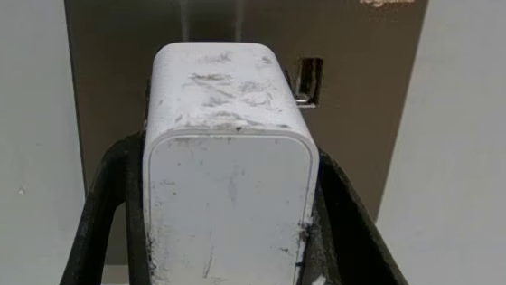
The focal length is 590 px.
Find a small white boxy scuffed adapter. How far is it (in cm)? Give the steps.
Pixel: (228, 152)
Edge pixels: (144, 209), (311, 209)
Span in the image = 311 − 144 = 167 px
Physical span ≈ 3.3 cm
Distance from the camera = focal length × physical span / span in the image = 590 × 3.3 / 167 = 11.7 cm
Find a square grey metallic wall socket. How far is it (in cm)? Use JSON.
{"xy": [332, 14], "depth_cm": 14.3}
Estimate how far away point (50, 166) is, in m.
0.179
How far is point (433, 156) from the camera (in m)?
0.178
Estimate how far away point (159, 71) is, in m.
0.131
